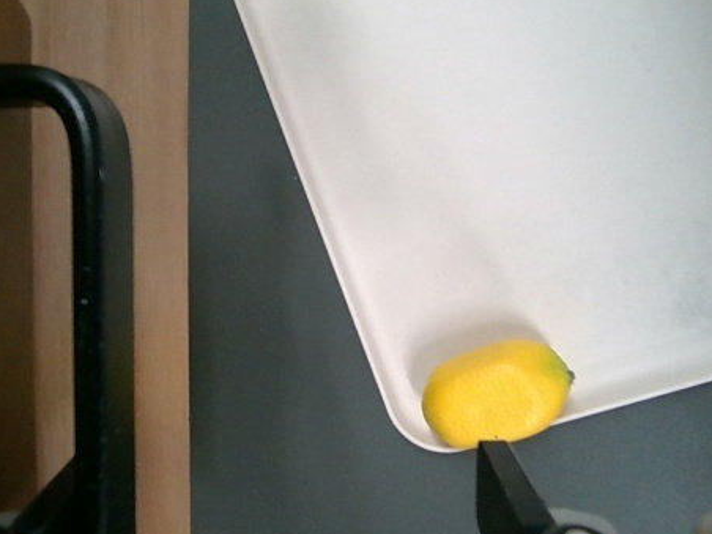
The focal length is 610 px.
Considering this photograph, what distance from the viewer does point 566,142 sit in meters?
0.349

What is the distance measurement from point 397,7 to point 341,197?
120 mm

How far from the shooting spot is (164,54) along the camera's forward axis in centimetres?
20.8

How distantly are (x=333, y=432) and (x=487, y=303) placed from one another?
0.428ft

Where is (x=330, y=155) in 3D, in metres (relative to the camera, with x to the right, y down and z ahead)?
(-0.016, -0.070, 0.377)

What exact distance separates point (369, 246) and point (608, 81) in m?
0.166

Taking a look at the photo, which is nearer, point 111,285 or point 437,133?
point 111,285

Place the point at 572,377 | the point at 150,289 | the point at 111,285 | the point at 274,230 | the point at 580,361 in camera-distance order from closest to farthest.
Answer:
the point at 111,285 → the point at 150,289 → the point at 572,377 → the point at 580,361 → the point at 274,230

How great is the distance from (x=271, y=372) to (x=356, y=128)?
0.168m

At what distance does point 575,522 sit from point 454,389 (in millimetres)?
229

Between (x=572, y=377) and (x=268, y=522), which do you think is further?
(x=268, y=522)

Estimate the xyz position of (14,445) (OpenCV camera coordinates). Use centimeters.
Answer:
(-7.9, 4.1, 13.7)

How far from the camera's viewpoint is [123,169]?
122 mm

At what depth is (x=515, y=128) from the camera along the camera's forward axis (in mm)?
353

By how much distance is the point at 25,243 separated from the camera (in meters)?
0.142

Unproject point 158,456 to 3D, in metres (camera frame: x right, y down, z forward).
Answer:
(-0.063, 0.060, 0.192)

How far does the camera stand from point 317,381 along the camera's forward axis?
397 mm

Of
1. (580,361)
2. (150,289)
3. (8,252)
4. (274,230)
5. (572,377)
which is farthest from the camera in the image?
(274,230)

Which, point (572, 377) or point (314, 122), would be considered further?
point (314, 122)

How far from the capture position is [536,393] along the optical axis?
0.324 metres

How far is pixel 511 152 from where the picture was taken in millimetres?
355

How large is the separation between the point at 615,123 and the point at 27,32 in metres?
0.303

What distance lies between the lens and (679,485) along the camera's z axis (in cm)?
35.8
